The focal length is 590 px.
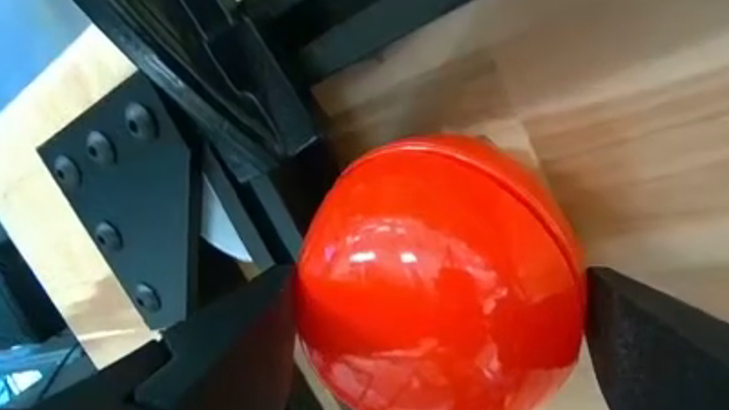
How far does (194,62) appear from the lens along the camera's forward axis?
110 millimetres

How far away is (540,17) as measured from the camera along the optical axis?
0.347ft

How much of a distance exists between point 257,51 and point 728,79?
82 mm

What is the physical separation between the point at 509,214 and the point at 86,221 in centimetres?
13.5

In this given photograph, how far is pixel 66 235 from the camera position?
244mm

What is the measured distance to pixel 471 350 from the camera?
9.5 centimetres

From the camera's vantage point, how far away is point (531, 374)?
3.81 inches

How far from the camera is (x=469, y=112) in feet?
0.401

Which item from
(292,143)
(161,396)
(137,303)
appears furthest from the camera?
(137,303)

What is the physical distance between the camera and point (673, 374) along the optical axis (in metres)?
0.077

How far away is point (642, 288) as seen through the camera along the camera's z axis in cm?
9.3

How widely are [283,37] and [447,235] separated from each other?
5.3cm

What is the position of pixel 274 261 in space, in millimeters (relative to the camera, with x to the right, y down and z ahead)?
(-22, 14, 145)

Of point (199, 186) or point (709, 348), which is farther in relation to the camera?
point (199, 186)

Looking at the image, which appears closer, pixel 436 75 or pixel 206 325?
pixel 206 325

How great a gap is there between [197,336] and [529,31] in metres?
0.078

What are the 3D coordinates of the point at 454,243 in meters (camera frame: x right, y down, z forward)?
(0.014, 0.006, 0.094)
